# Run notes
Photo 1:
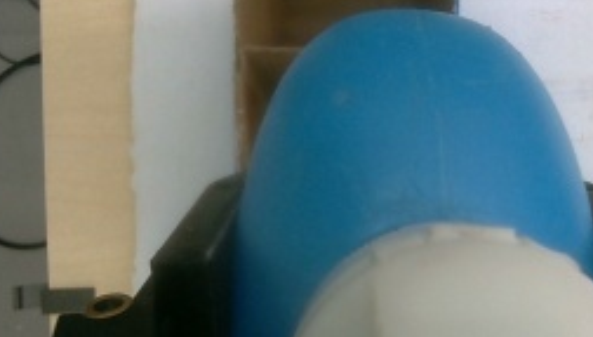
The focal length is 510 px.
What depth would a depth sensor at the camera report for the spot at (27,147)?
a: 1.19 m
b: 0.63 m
a
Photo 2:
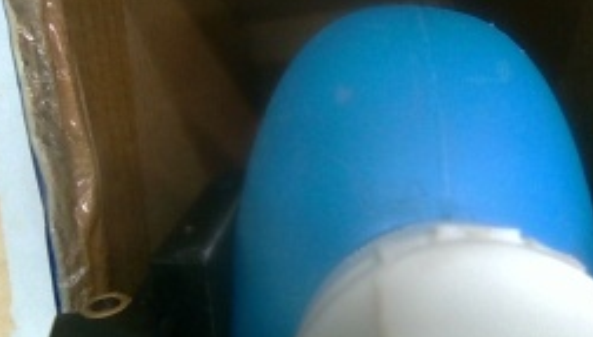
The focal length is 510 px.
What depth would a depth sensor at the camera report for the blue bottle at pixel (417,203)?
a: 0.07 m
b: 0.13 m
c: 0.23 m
a
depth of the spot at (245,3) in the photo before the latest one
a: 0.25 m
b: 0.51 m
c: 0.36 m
a
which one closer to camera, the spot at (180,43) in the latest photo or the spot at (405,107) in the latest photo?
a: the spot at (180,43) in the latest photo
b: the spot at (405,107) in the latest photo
b
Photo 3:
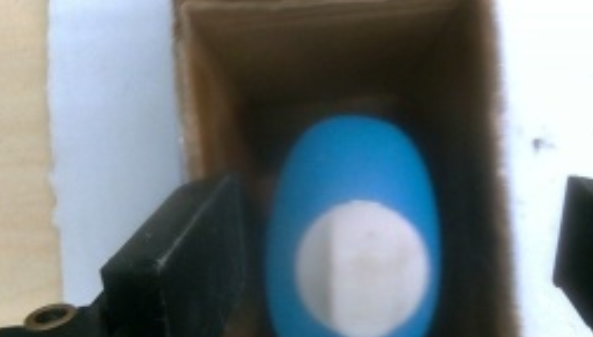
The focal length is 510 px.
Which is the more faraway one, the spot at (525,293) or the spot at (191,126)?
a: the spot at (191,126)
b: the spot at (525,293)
b
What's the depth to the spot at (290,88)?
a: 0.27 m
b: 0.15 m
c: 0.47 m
a
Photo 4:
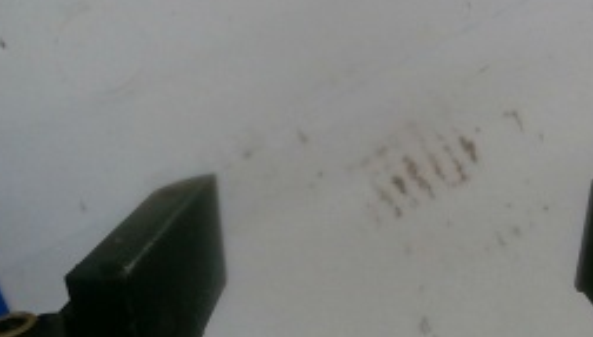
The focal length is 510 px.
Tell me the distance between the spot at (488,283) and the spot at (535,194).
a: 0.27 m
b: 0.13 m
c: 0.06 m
c
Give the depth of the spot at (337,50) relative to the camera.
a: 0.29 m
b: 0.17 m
a
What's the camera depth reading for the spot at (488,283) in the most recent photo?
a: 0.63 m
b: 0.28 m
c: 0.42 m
b
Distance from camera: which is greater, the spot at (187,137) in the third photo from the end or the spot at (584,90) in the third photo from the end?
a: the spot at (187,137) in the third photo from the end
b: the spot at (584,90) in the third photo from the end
a
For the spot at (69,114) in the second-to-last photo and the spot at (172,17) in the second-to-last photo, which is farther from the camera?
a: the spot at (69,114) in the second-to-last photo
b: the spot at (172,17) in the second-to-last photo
a
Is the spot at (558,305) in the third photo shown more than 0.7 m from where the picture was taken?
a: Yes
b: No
b
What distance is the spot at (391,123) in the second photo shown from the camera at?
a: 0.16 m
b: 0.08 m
b
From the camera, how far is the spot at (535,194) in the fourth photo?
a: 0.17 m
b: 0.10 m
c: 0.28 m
c
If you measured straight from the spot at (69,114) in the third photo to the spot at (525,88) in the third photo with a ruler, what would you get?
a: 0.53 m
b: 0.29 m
b
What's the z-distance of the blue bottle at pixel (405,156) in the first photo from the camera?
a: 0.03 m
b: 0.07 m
b
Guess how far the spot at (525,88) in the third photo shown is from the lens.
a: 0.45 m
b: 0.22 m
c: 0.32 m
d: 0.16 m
c
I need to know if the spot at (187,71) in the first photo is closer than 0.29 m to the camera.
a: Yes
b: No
b
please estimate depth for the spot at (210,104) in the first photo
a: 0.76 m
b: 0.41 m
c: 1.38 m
b
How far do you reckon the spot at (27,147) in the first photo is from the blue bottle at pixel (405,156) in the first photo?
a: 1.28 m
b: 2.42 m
a
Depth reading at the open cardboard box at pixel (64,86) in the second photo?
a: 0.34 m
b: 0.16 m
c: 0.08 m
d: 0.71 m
c
